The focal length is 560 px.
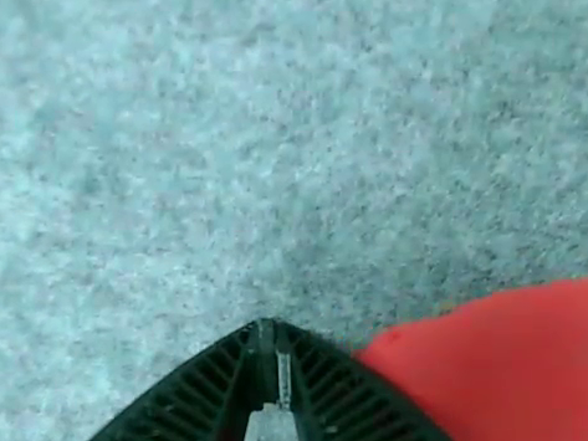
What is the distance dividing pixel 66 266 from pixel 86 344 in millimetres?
17

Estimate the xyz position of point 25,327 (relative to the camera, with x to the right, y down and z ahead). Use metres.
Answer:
(-0.056, 0.022, 0.118)

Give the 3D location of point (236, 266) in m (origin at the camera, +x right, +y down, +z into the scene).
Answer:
(-0.012, 0.010, 0.118)

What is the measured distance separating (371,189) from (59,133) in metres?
0.062

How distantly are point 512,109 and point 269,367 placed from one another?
7.2 cm

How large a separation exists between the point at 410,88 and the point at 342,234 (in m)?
0.032

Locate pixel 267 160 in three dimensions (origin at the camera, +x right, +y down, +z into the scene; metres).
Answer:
(-0.005, -0.012, 0.114)

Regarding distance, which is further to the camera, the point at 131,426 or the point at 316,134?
the point at 316,134

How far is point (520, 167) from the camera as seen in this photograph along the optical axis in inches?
4.66

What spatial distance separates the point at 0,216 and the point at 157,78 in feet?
0.137

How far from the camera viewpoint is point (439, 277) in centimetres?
12.2

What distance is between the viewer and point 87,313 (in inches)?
4.66

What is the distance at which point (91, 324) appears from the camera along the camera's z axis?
11.9 centimetres

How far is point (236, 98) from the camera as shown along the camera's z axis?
111 mm

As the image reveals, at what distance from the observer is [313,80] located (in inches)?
4.39

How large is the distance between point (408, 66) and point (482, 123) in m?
0.019

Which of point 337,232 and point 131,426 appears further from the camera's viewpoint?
point 337,232

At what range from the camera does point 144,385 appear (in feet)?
0.400

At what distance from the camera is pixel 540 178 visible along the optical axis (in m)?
0.119

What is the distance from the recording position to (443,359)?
11.5cm

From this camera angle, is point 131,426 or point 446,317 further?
point 446,317
